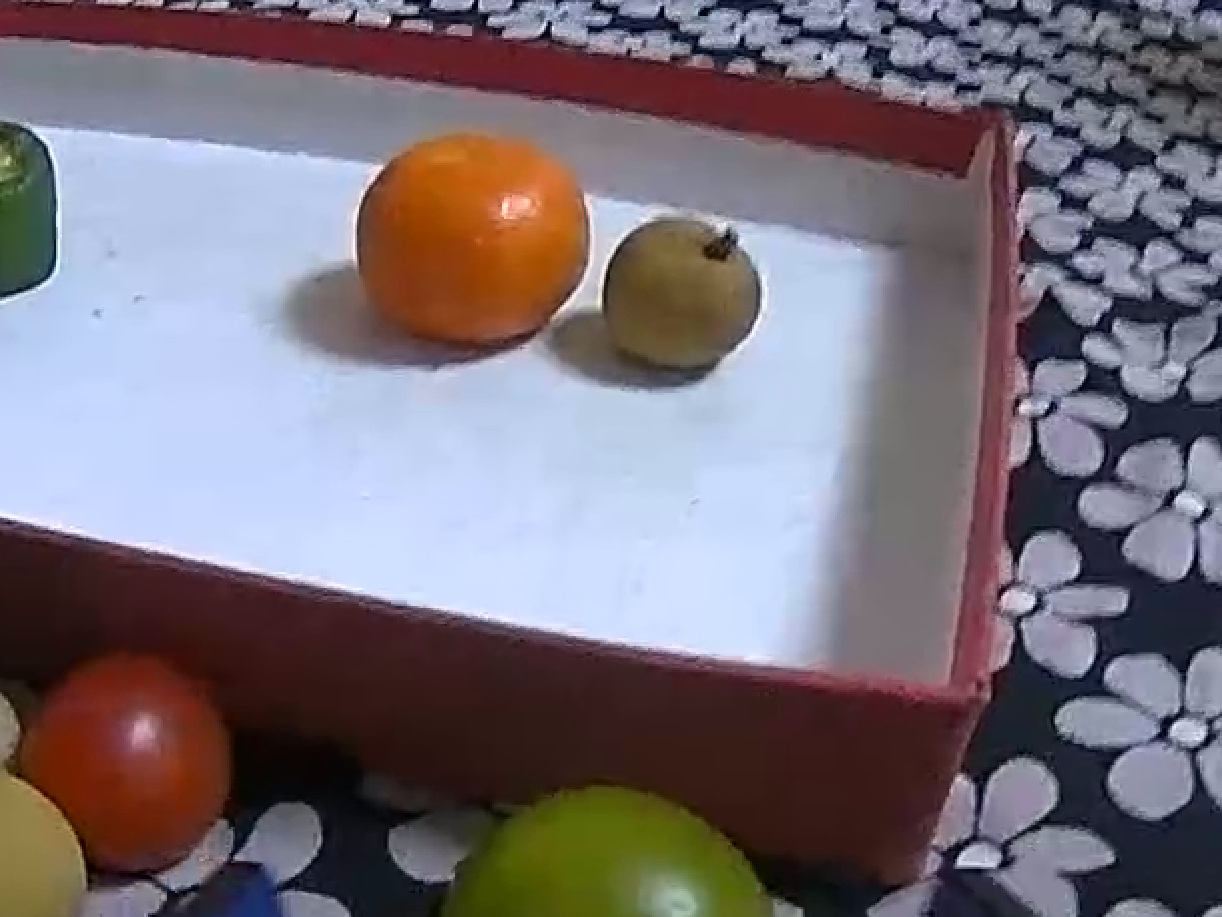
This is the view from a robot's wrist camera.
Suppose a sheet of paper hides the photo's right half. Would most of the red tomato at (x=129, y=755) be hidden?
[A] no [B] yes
A

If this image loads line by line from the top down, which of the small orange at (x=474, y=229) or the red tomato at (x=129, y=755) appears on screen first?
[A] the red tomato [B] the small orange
B

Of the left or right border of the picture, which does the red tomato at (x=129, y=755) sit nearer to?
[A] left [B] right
A

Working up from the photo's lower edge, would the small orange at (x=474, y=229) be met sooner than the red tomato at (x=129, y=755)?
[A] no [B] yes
A

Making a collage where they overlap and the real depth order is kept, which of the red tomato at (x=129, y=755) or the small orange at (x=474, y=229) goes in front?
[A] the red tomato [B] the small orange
A

